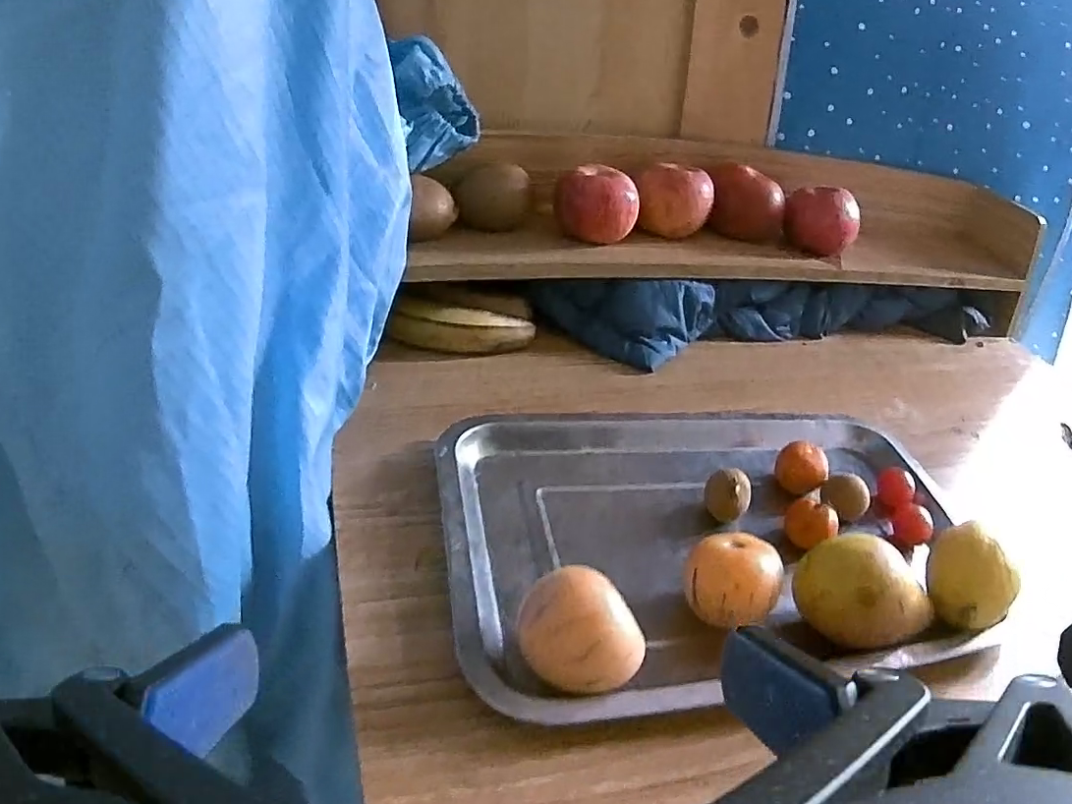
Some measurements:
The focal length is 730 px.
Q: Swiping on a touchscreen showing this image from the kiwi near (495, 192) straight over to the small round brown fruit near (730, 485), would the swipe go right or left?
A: right
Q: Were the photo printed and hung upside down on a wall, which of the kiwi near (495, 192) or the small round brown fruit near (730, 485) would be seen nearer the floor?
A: the kiwi
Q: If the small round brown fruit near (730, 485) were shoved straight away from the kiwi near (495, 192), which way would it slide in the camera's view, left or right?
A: right
